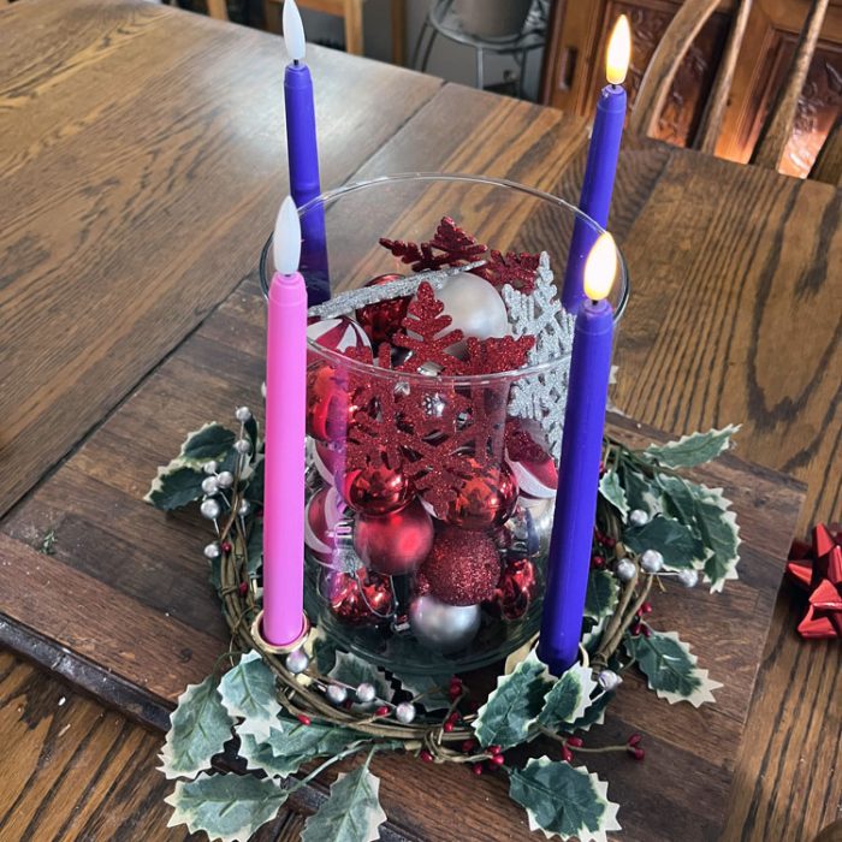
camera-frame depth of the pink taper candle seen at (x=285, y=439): 691 mm
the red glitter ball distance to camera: 818 mm
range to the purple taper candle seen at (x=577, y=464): 708 mm
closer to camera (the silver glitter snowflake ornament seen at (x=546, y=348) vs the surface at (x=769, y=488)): the silver glitter snowflake ornament seen at (x=546, y=348)
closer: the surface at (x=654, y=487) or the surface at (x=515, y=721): the surface at (x=515, y=721)
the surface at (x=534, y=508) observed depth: 842 mm
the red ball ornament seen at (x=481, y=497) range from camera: 777 mm
